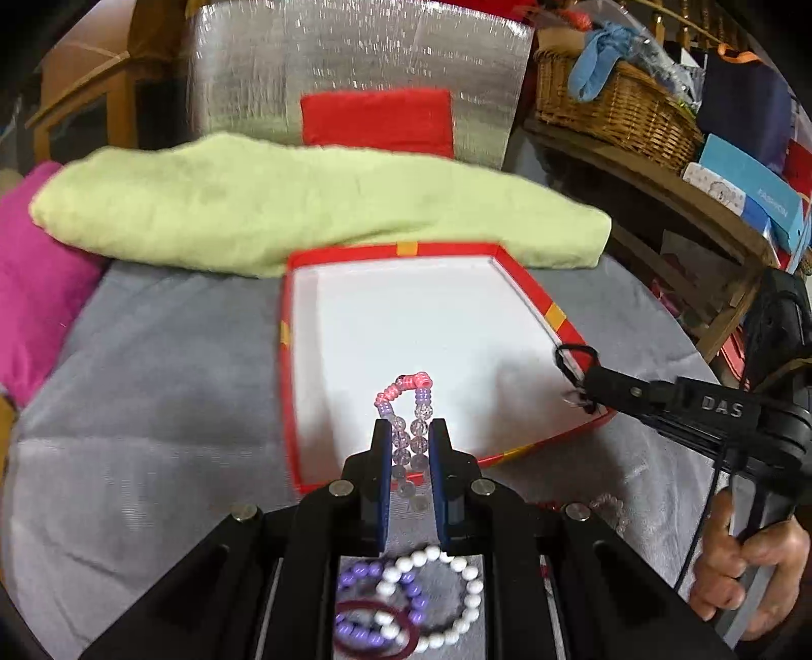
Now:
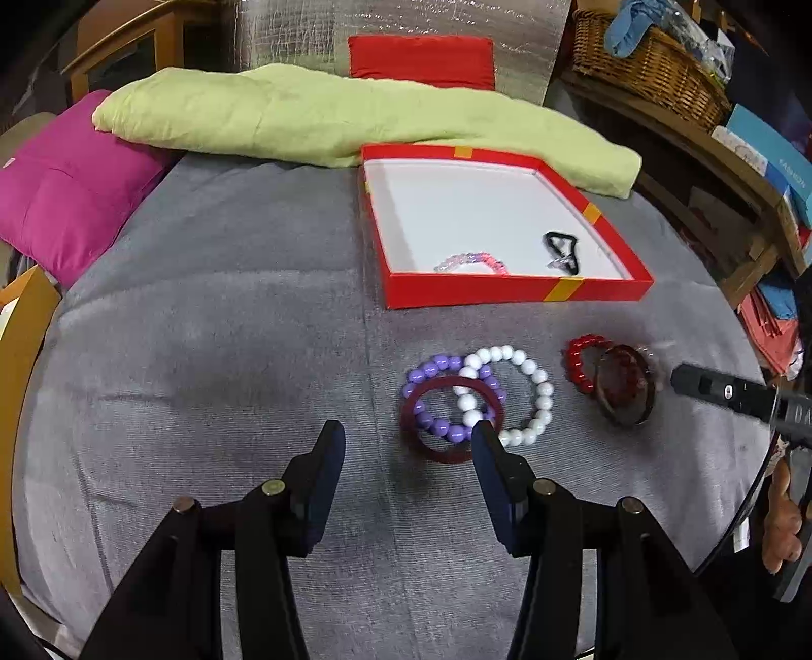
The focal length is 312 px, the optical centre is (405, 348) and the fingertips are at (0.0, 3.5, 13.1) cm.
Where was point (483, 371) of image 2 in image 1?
[405, 578]
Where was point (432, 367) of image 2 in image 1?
[350, 577]
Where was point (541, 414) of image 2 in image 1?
[466, 613]
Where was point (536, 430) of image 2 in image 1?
[459, 630]
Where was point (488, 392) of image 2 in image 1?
[401, 615]
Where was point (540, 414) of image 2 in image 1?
[466, 612]
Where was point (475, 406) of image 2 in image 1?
[384, 634]
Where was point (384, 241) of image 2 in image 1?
[298, 406]
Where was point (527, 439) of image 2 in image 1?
[447, 641]
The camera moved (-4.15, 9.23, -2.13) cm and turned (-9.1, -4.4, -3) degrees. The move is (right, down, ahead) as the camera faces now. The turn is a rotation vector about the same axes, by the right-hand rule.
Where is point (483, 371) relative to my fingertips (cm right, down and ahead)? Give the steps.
Match in image 1: (405, 578)
Lens distortion: too large to triangulate
Depth by eye ~ 18.1 cm
Right of the camera ~ 4.7 cm
Down from the camera ~ 1.4 cm
From the fingertips = (right, down, depth) - fingertips = (4.7, 1.4, 18.1) - (0.0, 3.5, 13.1) = (4.7, -2.1, 5.0) cm
Would the fingertips close on that exact spot? no
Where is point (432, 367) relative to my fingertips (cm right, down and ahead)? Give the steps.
Match in image 1: (350, 577)
Lens distortion: too large to triangulate
Depth by eye ~ 18.1 cm
Right of the camera = (x - centre x) * depth / focal length = (432 - 405) * 18.1 / 312 = 1.6 cm
Down from the camera = (y - centre y) * depth / focal length = (367 - 348) * 18.1 / 312 = 1.1 cm
From the fingertips = (right, down, depth) - fingertips = (1.6, 1.1, 18.1) - (0.0, 3.5, 13.1) = (1.6, -2.4, 5.0) cm
Would the fingertips close on that exact spot? no
